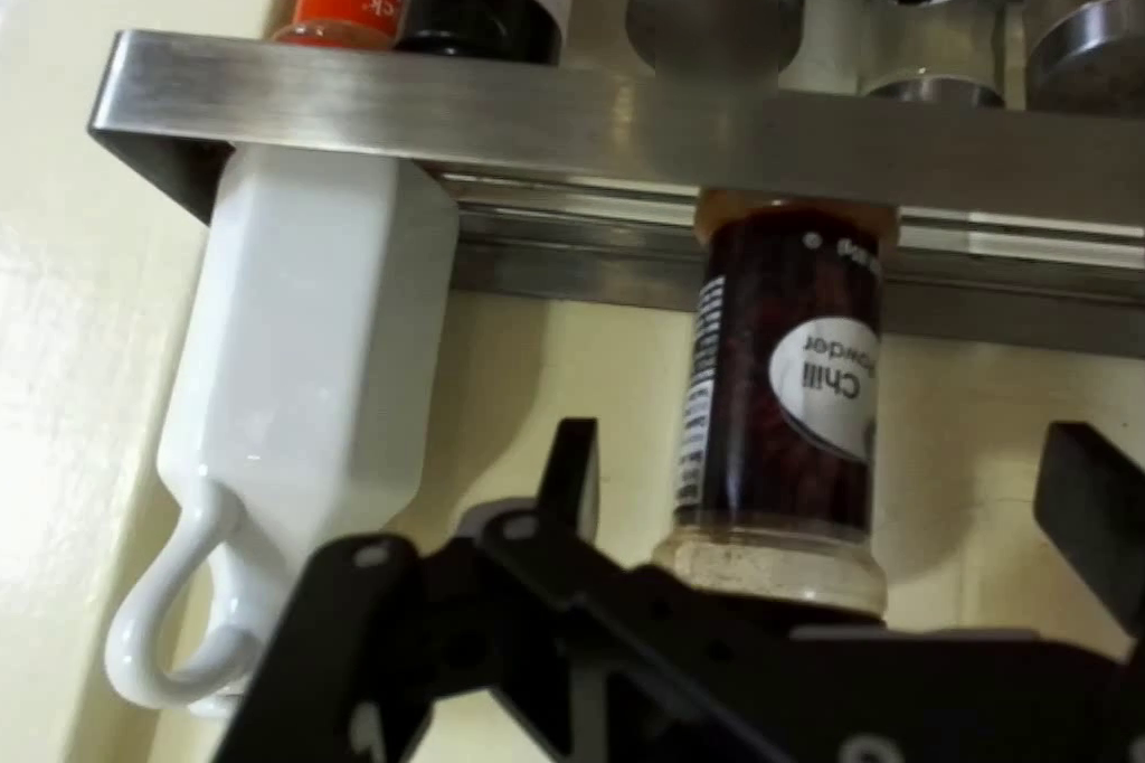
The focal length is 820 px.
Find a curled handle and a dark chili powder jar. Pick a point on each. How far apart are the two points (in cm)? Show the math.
Curled handle: at (135, 628), depth ≈ 16.1 cm
Dark chili powder jar: at (794, 382), depth ≈ 16.4 cm
Offset across the image ≈ 13.8 cm
Depth offset = 16.4 - 16.1 = 0.3 cm
Distance = √(offset across the image² + depth offset²) = √(13.8² + 0.3²) = 13.8 cm
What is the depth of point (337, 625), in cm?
9.4
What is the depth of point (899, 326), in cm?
24.8
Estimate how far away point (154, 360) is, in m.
0.229
